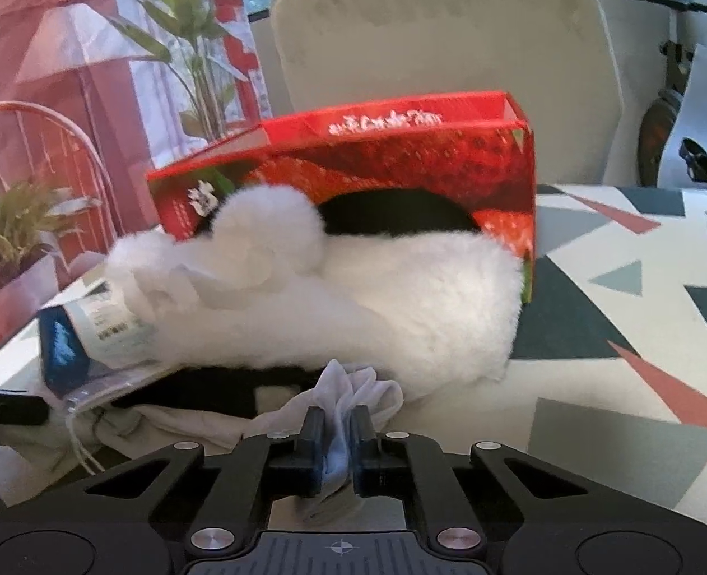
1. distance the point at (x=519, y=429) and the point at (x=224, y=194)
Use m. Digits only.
0.259
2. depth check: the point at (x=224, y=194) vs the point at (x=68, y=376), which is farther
point at (x=224, y=194)
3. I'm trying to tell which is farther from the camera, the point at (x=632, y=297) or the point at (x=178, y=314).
point at (x=632, y=297)
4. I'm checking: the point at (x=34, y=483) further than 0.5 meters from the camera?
no
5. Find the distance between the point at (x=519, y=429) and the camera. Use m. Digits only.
0.191
